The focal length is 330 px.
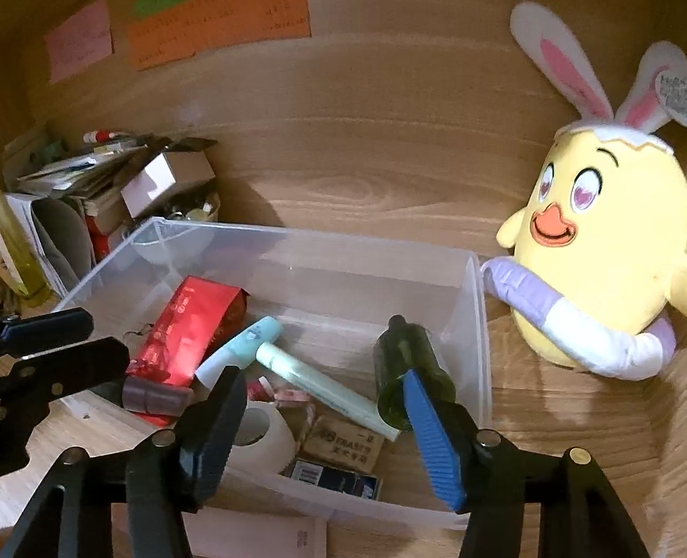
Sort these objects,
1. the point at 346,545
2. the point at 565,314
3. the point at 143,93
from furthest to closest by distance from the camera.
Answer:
1. the point at 143,93
2. the point at 565,314
3. the point at 346,545

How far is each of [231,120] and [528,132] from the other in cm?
28.3

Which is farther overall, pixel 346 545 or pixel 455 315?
pixel 455 315

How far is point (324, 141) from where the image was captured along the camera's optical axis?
29.2cm

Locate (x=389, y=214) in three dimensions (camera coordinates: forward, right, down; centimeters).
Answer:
(32.4, 4.6, -6.4)

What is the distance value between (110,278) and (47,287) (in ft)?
0.707

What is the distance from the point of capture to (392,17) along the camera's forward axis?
0.684ft

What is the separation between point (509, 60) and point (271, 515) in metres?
0.366

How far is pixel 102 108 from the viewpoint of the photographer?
0.294 metres

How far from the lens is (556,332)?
0.153 m

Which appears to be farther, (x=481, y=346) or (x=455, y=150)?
(x=455, y=150)

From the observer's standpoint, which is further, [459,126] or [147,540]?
[459,126]

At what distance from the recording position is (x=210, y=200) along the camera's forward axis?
0.311 meters

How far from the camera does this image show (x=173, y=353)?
0.211 m

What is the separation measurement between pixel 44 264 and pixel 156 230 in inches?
6.37

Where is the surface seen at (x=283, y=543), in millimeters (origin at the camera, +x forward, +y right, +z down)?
(130, -29, 138)

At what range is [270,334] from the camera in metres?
0.232

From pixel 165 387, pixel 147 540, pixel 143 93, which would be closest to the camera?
pixel 147 540

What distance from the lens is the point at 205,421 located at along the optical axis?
77 millimetres

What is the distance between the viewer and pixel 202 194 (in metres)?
0.321

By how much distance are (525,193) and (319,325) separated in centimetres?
22.9

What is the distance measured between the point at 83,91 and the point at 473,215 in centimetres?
50.4

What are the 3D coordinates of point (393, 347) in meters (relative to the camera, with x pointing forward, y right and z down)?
(0.182, 0.029, 0.038)
